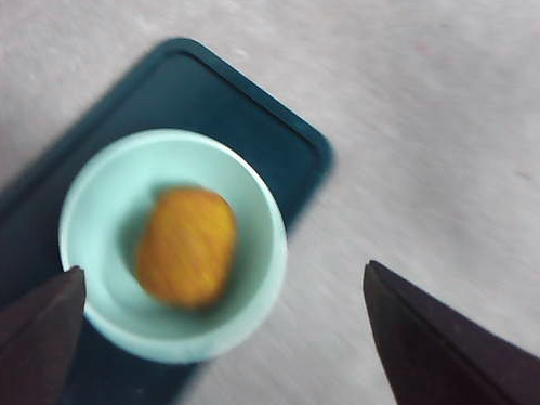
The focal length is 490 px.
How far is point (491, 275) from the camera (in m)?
0.36
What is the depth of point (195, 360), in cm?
30.4
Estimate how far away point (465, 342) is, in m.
0.08
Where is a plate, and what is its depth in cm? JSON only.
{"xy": [110, 247], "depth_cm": 31.7}
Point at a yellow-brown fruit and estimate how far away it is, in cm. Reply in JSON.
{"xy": [185, 245], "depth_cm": 28.8}
